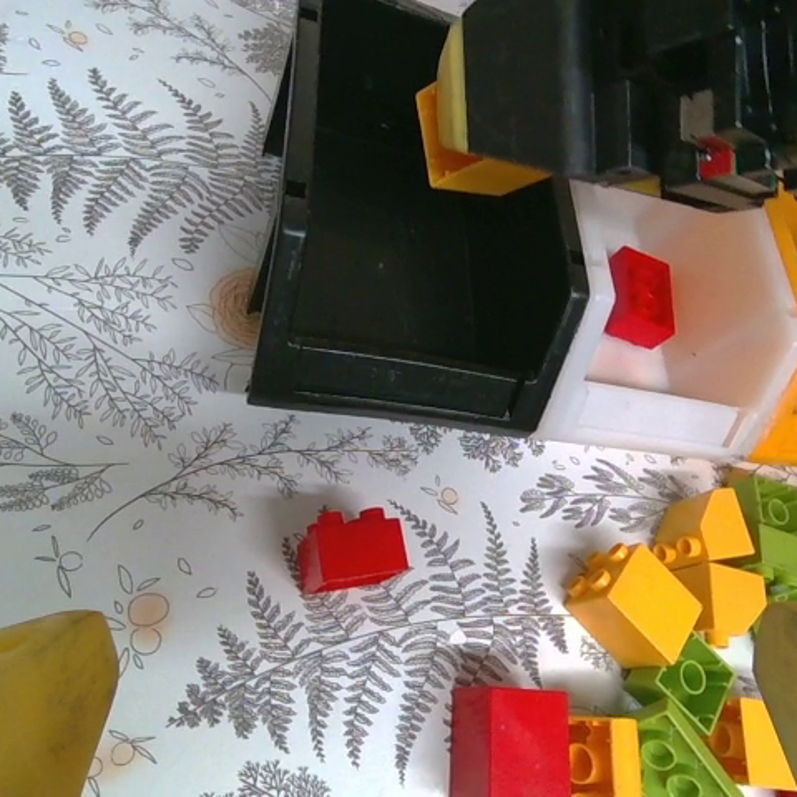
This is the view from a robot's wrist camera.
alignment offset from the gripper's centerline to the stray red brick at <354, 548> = 2.6 centimeters to the left, 7.3 centimeters down
